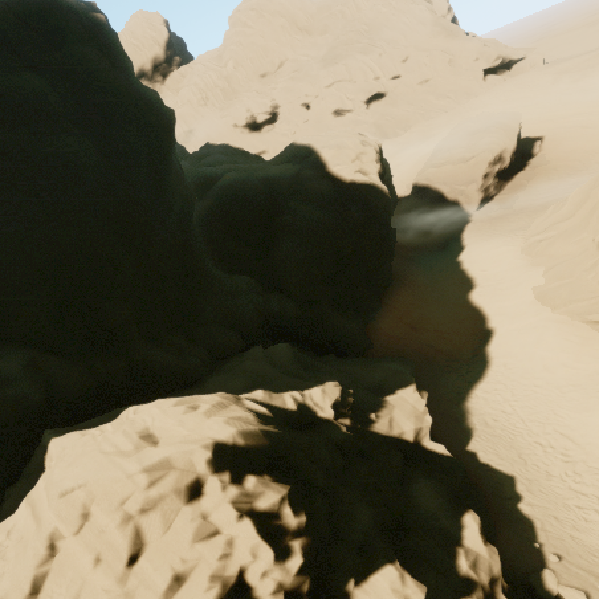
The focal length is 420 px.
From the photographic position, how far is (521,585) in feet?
46.5

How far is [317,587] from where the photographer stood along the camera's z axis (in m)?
9.52

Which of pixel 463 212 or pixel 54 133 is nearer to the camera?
pixel 54 133

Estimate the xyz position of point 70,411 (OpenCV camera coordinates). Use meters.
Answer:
(-9.19, 4.50, 15.66)

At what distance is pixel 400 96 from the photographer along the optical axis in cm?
6405

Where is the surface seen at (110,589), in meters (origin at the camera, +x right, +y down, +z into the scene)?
(-3.76, 5.77, 7.45)

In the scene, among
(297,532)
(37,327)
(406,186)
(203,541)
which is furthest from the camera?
(406,186)

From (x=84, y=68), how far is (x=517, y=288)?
27.0 metres

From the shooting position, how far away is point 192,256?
80.7 feet

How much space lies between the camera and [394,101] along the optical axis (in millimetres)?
63887

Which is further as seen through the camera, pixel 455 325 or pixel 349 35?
pixel 349 35

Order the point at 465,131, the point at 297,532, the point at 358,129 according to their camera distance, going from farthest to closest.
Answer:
the point at 358,129, the point at 465,131, the point at 297,532

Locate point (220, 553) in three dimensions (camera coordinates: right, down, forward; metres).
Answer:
(-1.66, 5.37, 8.24)

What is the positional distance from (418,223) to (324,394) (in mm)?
30278

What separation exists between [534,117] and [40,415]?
5258 cm

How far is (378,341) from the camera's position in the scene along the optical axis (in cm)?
2833

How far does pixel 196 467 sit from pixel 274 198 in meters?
25.7

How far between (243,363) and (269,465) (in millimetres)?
9628

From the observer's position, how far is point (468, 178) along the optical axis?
4120 cm

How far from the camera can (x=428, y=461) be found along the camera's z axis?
57.5ft

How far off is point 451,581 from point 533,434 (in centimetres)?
1134

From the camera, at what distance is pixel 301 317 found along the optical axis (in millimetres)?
28394

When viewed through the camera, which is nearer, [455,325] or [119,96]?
[119,96]
